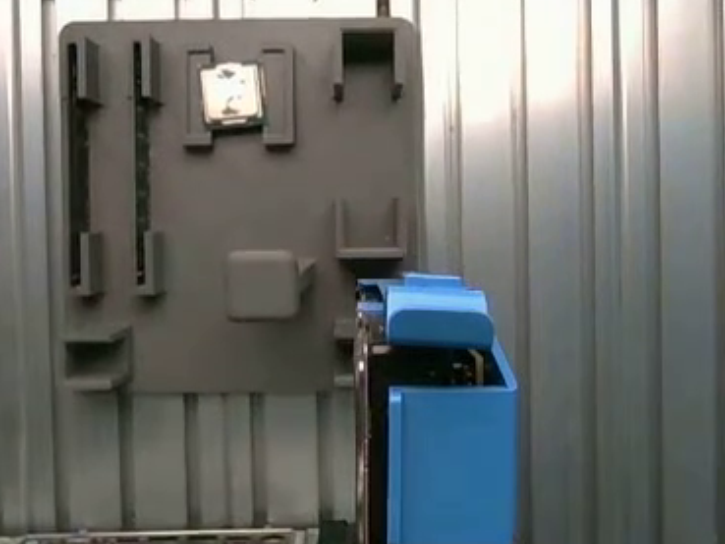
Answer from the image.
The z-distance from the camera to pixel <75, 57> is 0.431 m.
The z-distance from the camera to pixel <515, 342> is 0.465 m.
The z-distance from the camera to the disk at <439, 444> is 0.113 m.
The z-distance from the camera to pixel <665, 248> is 0.462 m.
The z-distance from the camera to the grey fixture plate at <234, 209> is 0.453 m.
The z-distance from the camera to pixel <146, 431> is 0.467 m.
